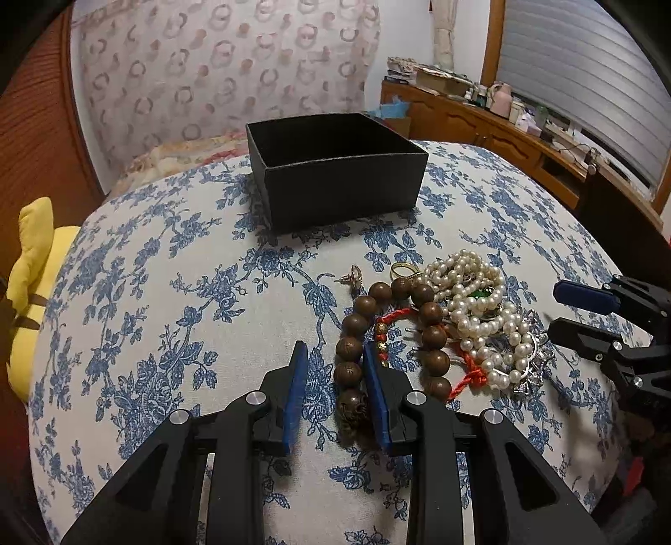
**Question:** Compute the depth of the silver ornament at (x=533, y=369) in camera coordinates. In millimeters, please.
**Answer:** Close to 115 millimeters.

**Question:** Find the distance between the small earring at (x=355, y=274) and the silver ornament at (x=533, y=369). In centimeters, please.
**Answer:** 13.0 centimeters

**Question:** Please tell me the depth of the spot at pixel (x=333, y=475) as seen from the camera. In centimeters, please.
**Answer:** Roughly 9.2 centimeters.

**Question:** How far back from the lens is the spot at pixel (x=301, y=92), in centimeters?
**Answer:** Depth: 158.7 centimeters.

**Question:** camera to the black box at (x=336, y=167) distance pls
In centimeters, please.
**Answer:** That's 15.9 centimeters.

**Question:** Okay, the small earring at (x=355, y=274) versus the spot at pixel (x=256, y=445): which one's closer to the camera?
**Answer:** The nearer one is the spot at pixel (x=256, y=445).

